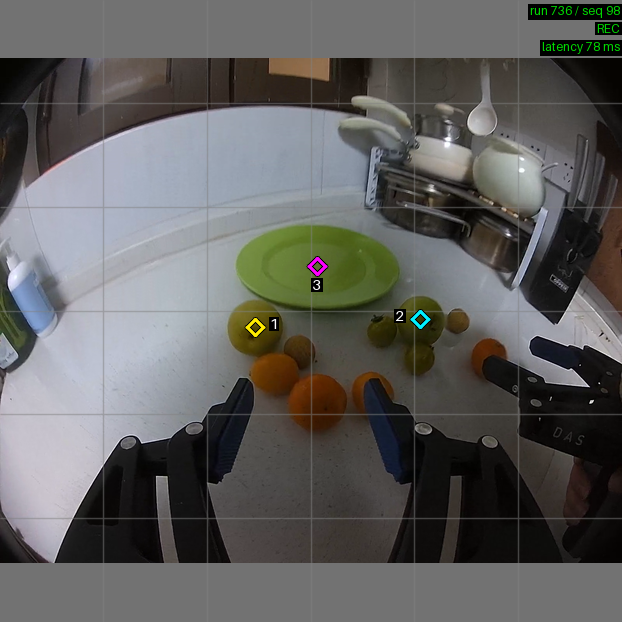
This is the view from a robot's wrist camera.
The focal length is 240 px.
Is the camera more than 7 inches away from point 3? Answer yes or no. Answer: Yes.
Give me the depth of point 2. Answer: 7.9 inches.
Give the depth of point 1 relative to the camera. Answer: 7.6 inches.
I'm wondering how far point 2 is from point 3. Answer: 6.7 inches.
